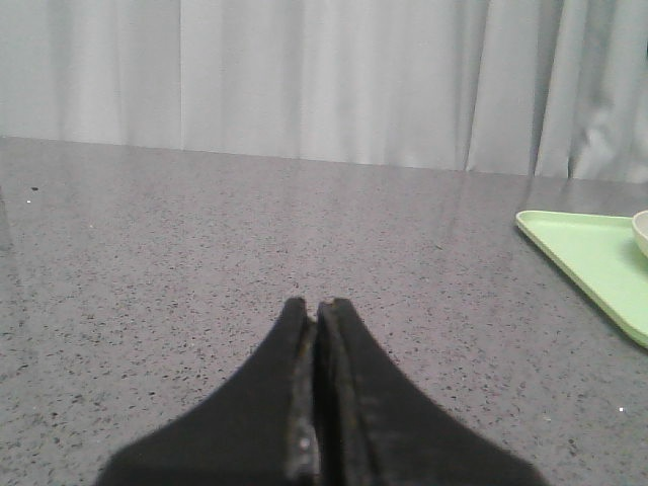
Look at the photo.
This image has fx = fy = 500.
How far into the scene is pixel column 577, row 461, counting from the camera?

225 mm

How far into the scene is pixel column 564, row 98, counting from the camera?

741 mm

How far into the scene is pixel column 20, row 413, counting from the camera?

228 mm

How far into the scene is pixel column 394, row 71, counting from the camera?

730 mm

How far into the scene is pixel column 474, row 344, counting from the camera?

309 mm

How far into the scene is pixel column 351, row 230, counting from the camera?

485 mm

